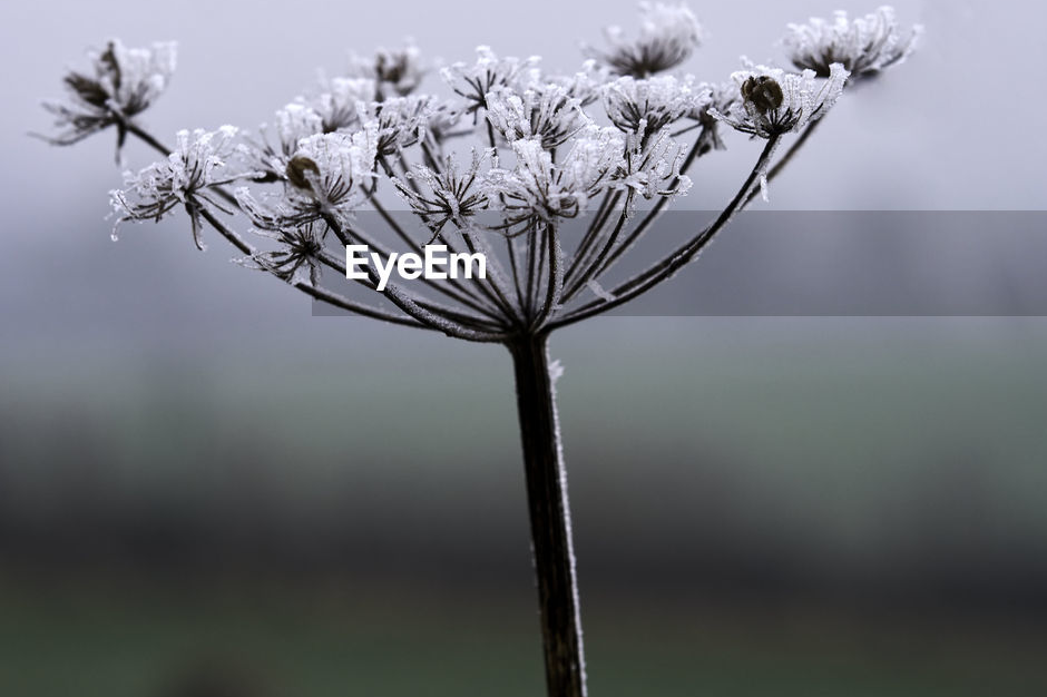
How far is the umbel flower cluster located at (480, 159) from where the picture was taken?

15.2 centimeters

